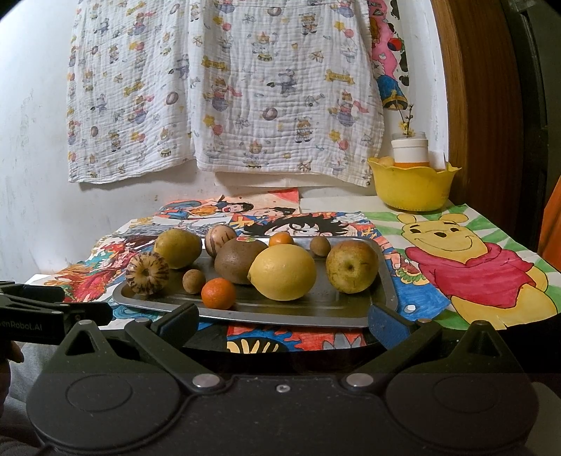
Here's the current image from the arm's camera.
Between the spot at (430, 145) and the spot at (486, 285), how far is it, in cm? Roughly is fine. Leave out the unit.
Answer: 49
Range to the spot at (235, 272), in cm? Roughly is fine. Leave out the unit.
Answer: 27
Camera-to-spot at (402, 357) range, in cm? Roughly is fine. Leave out the unit.
Answer: 6
Give me the direct distance from the spot at (402, 357) to the spot at (371, 186). [cm] Roughly is fine. Leave out the unit.
Answer: 63
Give the depth of the spot at (430, 145) relative to the camera. [cm] Roughly is fine. Leave out the unit.
Answer: 59
Estimate how far the spot at (308, 176) lies from the spot at (390, 202) in the physical scene. [cm] Roughly is fine. Leave out the unit.
Answer: 22
How far away does the spot at (390, 202) sit from the point where this was shot, in cm? Roughly is fine. Leave out the unit.
Answer: 52
closest to cam between the spot at (308, 176) and the spot at (486, 285)?
Answer: spot at (486, 285)
